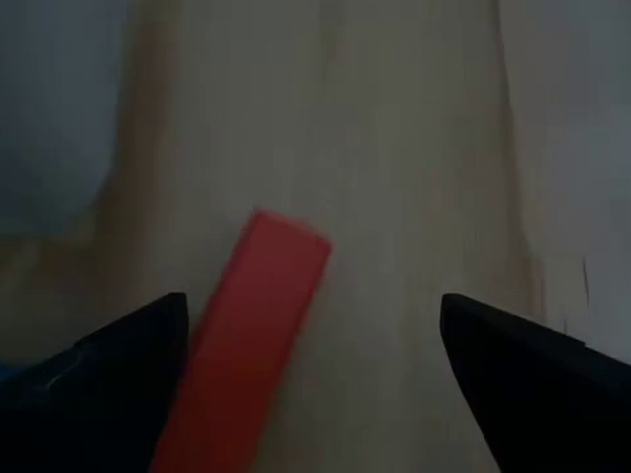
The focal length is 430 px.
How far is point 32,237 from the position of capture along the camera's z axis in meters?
0.12

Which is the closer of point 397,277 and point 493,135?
point 397,277

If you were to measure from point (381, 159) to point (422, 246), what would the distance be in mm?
34

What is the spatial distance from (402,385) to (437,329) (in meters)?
0.02

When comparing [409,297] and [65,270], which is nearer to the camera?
[65,270]

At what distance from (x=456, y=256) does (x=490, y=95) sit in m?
0.07

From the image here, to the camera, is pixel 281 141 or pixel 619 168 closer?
pixel 281 141

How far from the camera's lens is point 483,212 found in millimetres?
156

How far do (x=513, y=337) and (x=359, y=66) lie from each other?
0.390ft

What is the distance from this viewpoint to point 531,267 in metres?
0.15

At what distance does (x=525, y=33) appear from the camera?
19.0 cm

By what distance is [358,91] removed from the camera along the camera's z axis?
16.1 cm

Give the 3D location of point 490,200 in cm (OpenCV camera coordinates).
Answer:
(6.2, -1.3, 15.8)

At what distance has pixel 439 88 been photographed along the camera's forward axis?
17.0 cm

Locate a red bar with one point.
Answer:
(246,337)

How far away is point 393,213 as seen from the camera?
14.8 cm

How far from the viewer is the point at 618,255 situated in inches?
6.38

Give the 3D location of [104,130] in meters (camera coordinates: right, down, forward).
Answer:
(-0.068, -0.034, 0.131)
